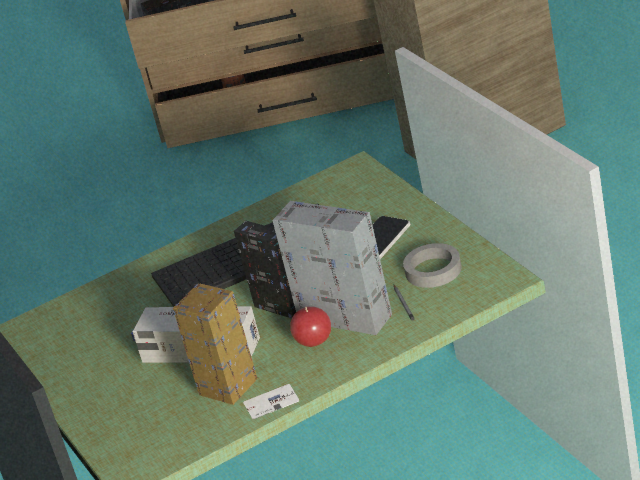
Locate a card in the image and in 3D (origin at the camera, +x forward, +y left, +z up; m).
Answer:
[271,401], at (3.042, 0.082, -0.275)

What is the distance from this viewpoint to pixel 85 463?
302.2 cm

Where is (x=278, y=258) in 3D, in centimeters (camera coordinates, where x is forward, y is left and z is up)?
(315.3, 7.3, -3.3)

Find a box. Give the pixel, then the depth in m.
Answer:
(264, 268), 3.193 m

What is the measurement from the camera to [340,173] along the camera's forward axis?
3607 mm

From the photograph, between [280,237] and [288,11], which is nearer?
[280,237]

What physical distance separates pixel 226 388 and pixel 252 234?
293mm

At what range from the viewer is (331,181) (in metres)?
3.589

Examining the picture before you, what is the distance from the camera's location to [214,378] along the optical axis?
3041 millimetres

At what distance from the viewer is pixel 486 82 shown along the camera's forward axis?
15.022 ft

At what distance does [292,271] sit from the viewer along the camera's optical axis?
3.148 metres

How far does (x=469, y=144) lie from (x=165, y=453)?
923 mm

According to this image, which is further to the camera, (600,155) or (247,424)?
(600,155)

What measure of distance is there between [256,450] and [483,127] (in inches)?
37.97

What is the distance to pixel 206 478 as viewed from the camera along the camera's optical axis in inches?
152.71

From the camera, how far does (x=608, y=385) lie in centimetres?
340.9

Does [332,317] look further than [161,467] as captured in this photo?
Yes

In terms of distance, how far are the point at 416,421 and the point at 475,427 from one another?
13.6 centimetres

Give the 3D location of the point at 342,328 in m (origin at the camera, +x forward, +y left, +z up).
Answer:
(3.170, -0.040, -0.157)
